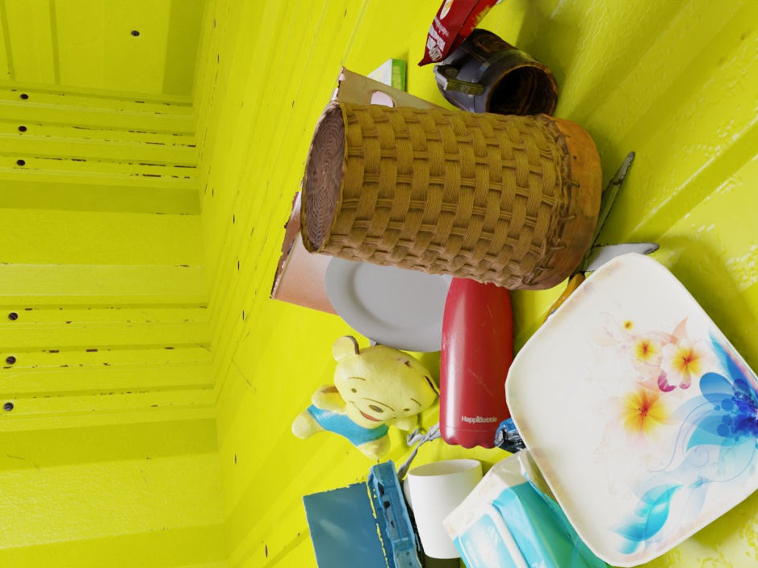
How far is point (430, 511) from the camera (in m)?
0.78
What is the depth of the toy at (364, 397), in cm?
95.6
